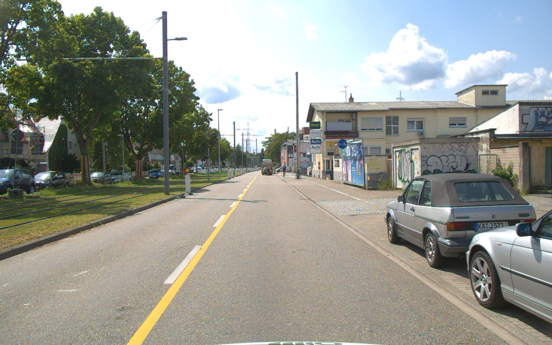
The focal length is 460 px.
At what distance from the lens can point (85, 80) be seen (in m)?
36.7

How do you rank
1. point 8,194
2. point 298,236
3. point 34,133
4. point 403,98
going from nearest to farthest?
point 298,236 → point 8,194 → point 403,98 → point 34,133

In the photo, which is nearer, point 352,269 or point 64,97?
point 352,269

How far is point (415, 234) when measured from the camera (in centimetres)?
851

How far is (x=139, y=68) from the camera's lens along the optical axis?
3748 cm

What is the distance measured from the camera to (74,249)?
9479 millimetres

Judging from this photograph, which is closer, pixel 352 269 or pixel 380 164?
pixel 352 269

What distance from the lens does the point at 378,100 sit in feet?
183

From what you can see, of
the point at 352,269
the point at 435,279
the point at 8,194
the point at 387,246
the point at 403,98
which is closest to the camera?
the point at 435,279

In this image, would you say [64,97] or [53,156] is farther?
[53,156]

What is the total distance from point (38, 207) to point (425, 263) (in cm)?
1785

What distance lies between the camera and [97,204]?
2052 cm

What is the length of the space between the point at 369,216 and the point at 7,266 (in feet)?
32.3

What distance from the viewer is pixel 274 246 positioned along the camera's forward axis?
29.5 ft

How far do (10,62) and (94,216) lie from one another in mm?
16492

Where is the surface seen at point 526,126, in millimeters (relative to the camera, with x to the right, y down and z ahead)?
(15552, -2608, 29358)

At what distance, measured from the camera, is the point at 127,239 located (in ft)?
34.1

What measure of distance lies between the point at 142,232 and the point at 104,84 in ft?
94.5

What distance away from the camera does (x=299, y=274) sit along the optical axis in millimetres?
6742

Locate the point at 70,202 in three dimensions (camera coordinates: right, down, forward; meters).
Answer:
(-10.30, 1.51, 22.75)

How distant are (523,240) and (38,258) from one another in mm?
7995

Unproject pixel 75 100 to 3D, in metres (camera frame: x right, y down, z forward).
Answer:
(-14.99, -4.80, 33.92)

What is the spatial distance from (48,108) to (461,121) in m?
42.0
